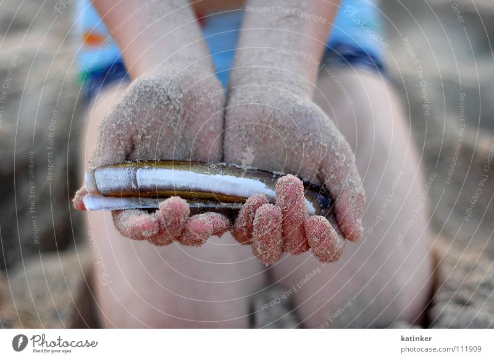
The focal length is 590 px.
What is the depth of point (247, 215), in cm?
34.0
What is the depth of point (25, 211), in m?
0.439
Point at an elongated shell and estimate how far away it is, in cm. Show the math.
Position in the image: (187, 186)
Edges: (87, 183), (324, 190)
Size in the image = sqrt((324 - 87)^2 + (190 - 183)^2) = 237 px
Actual size: about 14.0 cm
Depth = focal length * actual size / size in the image = 590 * 14.0 / 237 = 34.9 cm
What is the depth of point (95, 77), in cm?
41.7
